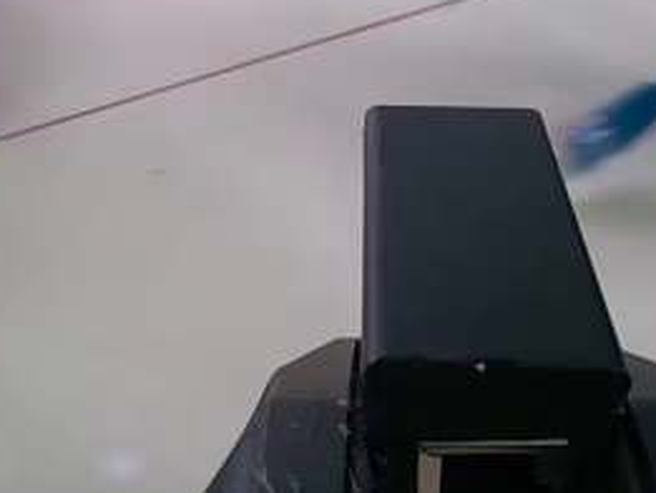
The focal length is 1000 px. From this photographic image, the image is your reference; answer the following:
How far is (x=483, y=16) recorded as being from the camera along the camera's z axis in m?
0.317

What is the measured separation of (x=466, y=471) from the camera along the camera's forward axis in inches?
2.88

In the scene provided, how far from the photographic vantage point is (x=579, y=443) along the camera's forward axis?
0.236ft

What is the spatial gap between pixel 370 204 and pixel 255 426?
2.6 centimetres

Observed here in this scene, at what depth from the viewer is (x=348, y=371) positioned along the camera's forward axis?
0.082m

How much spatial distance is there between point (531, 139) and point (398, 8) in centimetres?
22.5

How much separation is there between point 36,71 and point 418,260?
201 millimetres

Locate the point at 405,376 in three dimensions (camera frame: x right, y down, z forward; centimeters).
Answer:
(0.6, 0.9, 7.1)

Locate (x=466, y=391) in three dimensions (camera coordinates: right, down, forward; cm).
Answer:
(1.0, 1.1, 7.1)

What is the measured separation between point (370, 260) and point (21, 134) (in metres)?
0.173

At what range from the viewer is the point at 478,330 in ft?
0.240

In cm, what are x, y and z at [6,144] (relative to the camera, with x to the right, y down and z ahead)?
(-7.4, -2.3, 23.3)

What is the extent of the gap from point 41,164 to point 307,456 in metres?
0.173

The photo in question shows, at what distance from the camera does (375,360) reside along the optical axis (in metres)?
0.071

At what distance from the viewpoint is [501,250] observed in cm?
8.3

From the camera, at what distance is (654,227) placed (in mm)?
231

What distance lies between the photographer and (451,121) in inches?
4.04
